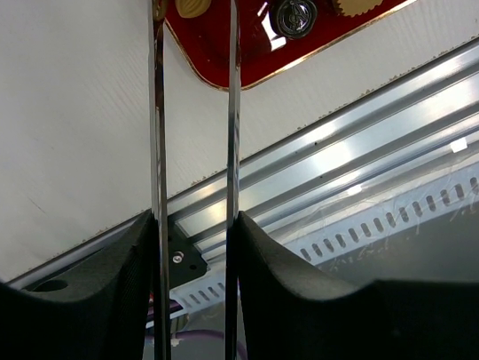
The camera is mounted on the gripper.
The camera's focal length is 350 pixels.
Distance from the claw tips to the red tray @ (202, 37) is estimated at 0.13 meters.
